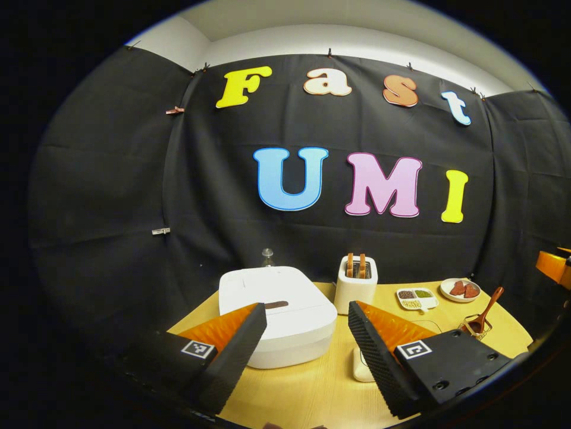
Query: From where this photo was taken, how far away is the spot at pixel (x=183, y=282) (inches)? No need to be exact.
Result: Its depth is about 35 inches.
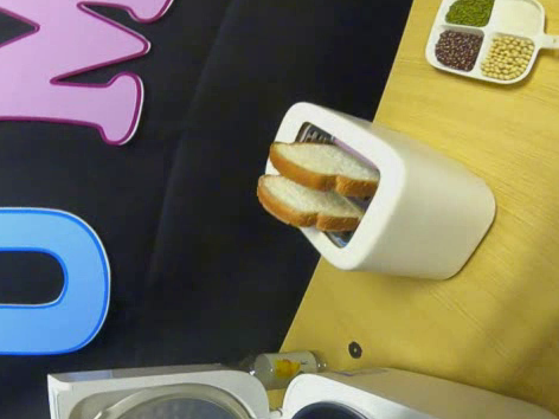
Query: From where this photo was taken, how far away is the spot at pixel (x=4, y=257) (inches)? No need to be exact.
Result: Its depth is about 18 inches.
